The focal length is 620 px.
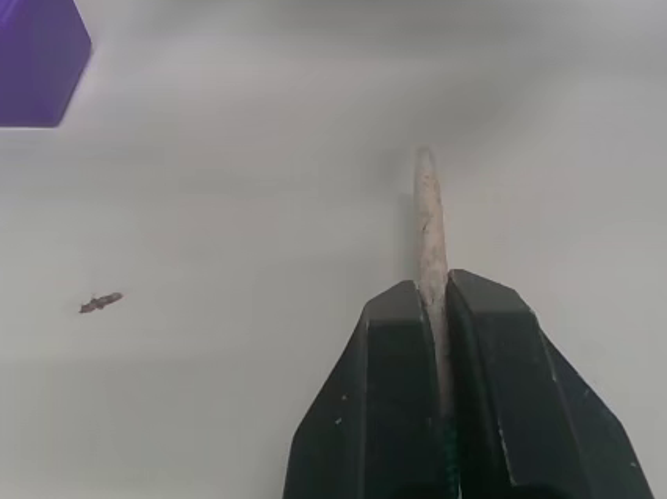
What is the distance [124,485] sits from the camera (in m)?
0.097

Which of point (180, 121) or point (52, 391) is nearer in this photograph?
point (52, 391)

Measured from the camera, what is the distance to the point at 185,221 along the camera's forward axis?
12.7 centimetres

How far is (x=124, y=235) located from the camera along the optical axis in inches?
4.94

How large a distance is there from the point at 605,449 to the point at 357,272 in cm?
6.2

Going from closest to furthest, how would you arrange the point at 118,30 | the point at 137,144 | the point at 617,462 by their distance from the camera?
the point at 617,462 < the point at 137,144 < the point at 118,30

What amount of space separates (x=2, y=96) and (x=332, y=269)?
82mm

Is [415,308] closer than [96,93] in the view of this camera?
Yes

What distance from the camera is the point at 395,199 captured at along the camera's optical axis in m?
0.126

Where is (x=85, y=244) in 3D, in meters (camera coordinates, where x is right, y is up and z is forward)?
(-0.049, 0.001, 0.125)

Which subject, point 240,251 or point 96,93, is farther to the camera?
point 96,93

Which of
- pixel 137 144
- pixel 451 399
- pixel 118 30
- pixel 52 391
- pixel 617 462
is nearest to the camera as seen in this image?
pixel 617 462

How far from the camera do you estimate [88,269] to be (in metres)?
0.121

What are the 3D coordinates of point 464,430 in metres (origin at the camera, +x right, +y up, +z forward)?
(0.016, -0.022, 0.073)

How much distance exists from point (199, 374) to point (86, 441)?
0.066 feet

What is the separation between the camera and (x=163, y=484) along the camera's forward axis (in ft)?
0.319

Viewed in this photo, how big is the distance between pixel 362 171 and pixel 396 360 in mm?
66

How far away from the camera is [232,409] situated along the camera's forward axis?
103 mm

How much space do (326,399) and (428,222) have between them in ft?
0.173

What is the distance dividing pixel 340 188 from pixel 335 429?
0.070 m

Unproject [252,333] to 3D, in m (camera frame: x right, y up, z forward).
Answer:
(-0.014, -0.015, 0.111)

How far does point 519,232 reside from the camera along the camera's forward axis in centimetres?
12.0

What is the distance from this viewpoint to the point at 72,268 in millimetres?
122
